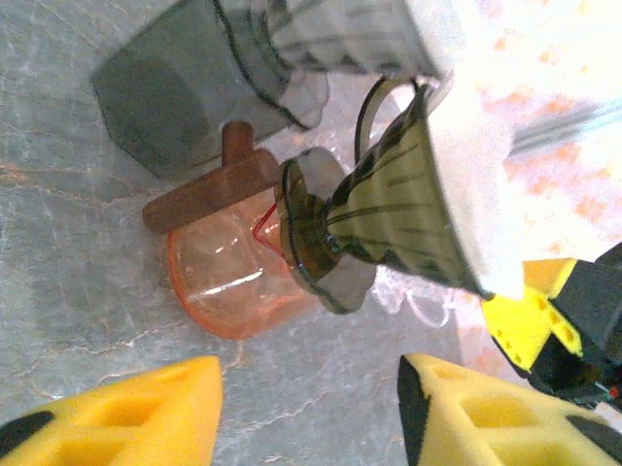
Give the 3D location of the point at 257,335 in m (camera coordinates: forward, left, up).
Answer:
(0.278, 0.036, -0.074)

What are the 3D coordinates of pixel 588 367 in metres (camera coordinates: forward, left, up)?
(0.252, -0.188, -0.089)

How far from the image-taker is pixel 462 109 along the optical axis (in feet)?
0.47

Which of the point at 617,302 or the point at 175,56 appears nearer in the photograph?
the point at 175,56

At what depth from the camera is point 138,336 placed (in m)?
0.20

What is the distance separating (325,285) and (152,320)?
0.10 metres

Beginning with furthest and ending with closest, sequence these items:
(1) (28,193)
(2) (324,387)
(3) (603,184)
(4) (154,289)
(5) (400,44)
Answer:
1. (3) (603,184)
2. (2) (324,387)
3. (4) (154,289)
4. (1) (28,193)
5. (5) (400,44)

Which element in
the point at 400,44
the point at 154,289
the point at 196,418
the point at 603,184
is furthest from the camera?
the point at 603,184

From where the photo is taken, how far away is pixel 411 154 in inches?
5.91

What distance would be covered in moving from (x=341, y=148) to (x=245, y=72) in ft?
1.10

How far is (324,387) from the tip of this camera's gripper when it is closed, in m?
0.26

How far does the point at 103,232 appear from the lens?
20.1 centimetres

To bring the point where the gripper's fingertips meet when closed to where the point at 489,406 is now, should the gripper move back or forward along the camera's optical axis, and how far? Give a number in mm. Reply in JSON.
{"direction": "back", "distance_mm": 23}

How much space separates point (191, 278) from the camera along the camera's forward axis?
232mm

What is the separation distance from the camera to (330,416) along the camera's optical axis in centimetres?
33.1

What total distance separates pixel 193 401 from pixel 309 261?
116 millimetres

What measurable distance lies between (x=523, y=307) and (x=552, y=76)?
67.2cm

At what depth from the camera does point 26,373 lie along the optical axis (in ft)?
0.52

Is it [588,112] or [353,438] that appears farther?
[588,112]

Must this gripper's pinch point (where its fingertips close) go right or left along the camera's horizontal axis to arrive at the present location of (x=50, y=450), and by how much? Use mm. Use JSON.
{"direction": "left", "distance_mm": 39}

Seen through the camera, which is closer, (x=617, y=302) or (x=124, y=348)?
(x=124, y=348)

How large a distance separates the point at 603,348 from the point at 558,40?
0.67 meters

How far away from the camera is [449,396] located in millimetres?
69

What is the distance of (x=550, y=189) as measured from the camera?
2.714 ft

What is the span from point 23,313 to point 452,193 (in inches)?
7.24

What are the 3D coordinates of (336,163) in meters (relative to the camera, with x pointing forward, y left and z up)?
(0.236, -0.019, 0.043)

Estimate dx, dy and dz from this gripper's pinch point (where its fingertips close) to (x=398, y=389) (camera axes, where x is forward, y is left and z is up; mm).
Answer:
(0, -22, -4)
